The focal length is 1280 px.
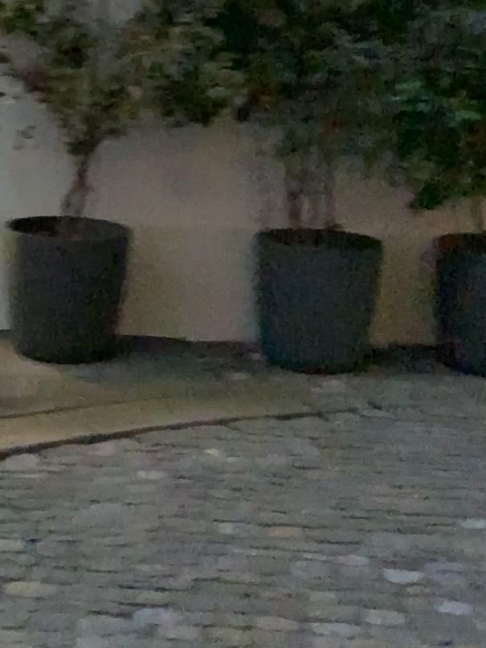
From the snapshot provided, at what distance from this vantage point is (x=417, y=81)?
4917mm

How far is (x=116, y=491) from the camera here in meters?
3.83

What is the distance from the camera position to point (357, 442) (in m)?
4.44

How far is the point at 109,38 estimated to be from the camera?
4764mm

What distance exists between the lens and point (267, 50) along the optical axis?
15.5ft

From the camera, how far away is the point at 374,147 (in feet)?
16.3

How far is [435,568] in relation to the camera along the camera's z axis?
3400 millimetres

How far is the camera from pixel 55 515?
3.60 metres
